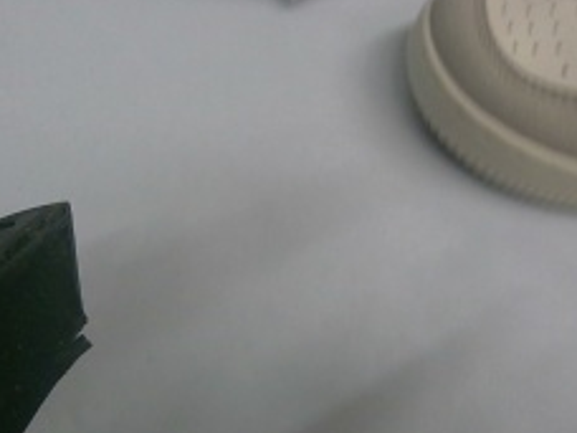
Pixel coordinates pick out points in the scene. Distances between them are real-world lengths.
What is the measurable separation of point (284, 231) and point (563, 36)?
89mm

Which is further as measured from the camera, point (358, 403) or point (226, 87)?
point (226, 87)

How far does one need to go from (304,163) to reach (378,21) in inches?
2.56

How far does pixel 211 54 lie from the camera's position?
6.80 inches

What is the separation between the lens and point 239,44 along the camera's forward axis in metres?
0.18

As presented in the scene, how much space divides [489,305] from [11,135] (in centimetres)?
13.8

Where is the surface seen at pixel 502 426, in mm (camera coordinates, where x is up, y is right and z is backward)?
(-50, 51, -131)

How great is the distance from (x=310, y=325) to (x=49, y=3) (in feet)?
0.43

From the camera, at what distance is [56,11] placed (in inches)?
6.86

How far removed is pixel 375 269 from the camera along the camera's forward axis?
0.15m

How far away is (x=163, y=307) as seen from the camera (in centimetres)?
13.5

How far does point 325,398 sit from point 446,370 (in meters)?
0.03

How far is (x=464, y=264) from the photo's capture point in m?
0.15

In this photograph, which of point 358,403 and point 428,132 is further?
point 428,132

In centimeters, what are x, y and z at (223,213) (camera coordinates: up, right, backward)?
(0.1, -1.7, -14.8)

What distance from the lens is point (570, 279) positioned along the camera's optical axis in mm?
150

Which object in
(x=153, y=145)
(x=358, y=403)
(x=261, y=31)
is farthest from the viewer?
(x=261, y=31)

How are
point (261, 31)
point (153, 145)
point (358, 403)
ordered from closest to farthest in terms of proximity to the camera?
point (358, 403) → point (153, 145) → point (261, 31)

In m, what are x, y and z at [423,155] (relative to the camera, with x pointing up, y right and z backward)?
(0.018, 0.040, -0.164)

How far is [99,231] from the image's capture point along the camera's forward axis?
142 millimetres

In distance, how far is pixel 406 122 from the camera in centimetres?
16.9
